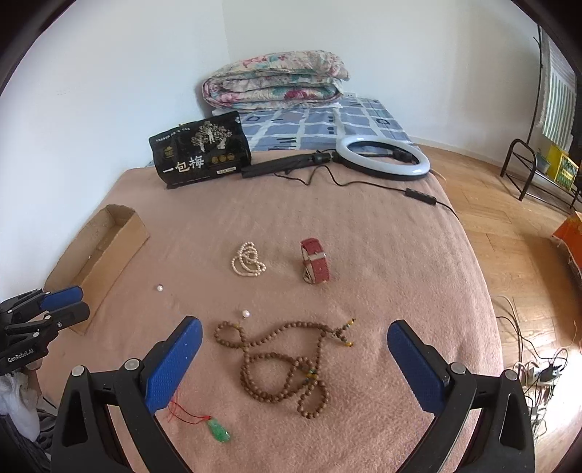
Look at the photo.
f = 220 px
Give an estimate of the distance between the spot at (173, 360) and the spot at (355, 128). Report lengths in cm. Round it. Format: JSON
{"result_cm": 87}
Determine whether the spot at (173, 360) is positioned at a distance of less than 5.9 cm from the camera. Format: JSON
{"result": false}
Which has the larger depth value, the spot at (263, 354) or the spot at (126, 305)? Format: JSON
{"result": "spot at (126, 305)"}
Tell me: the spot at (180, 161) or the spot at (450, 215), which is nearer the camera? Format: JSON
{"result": "spot at (450, 215)"}
